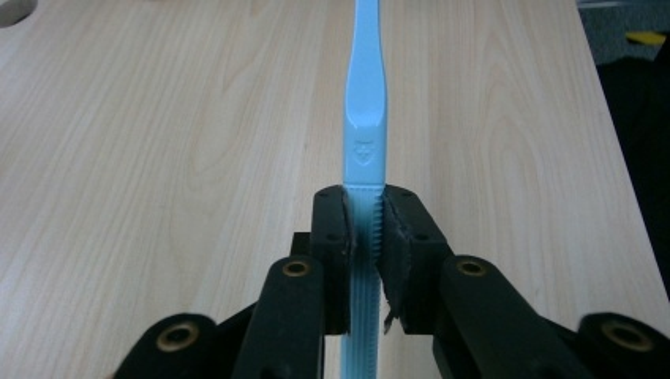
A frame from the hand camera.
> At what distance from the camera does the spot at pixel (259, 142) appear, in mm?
About 231 millimetres.
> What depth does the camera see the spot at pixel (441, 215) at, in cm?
I'd say 19.4 centimetres.
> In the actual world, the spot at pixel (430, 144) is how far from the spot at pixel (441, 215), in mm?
approx 48 millimetres
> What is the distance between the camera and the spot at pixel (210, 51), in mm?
Somewhere near 279 millimetres.
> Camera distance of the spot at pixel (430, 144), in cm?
About 21.5 centimetres.
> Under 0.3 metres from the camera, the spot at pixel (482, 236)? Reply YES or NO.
YES
